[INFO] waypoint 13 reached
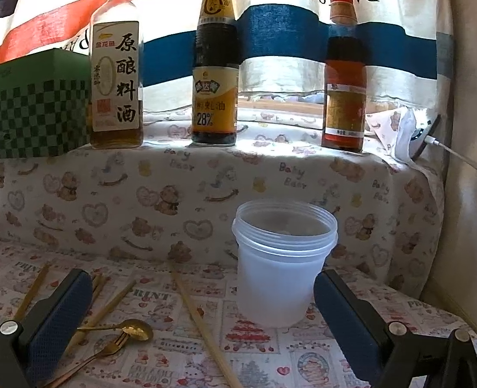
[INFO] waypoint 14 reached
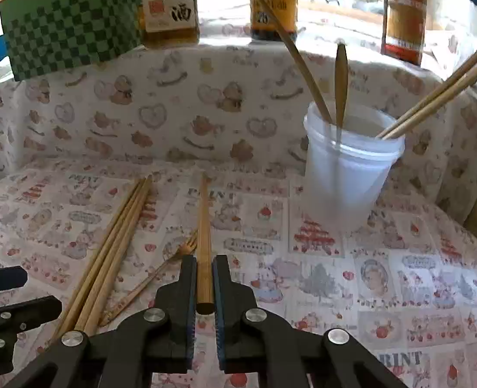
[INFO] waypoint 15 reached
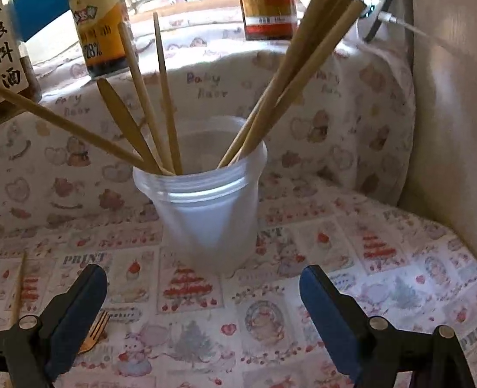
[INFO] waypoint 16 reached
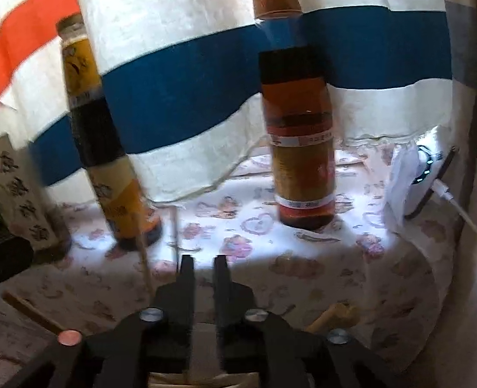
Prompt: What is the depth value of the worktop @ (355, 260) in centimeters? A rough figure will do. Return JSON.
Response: {"answer_cm": 22}

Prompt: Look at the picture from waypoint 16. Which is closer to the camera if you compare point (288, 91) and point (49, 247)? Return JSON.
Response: {"answer": "point (288, 91)"}

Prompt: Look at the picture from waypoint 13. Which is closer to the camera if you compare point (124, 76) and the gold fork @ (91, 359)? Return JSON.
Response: {"answer": "gold fork @ (91, 359)"}

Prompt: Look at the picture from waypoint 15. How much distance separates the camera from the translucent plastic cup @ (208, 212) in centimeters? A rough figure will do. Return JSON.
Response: {"answer_cm": 17}

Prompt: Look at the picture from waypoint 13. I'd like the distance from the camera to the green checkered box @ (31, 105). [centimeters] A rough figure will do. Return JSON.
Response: {"answer_cm": 23}

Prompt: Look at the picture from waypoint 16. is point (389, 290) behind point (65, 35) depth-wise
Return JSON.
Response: {"answer": true}

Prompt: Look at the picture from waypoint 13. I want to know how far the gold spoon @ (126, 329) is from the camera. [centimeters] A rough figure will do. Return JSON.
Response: {"answer_cm": 20}

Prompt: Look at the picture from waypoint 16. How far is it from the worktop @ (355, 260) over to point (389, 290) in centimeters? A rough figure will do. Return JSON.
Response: {"answer_cm": 7}

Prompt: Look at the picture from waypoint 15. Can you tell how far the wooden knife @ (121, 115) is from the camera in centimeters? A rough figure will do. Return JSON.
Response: {"answer_cm": 12}

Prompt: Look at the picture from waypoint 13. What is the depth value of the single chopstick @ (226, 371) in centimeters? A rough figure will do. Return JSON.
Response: {"answer_cm": 18}

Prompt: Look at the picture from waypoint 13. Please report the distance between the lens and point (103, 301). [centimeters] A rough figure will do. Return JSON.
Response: {"answer_cm": 24}

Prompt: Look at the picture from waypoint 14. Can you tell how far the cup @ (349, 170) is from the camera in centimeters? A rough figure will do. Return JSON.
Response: {"answer_cm": 21}

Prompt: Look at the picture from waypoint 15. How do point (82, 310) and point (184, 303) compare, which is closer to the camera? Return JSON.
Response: {"answer": "point (82, 310)"}

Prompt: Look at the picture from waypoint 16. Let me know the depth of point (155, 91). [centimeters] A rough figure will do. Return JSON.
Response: {"answer_cm": 16}

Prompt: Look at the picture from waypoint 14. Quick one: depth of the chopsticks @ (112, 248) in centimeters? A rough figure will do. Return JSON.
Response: {"answer_cm": 22}

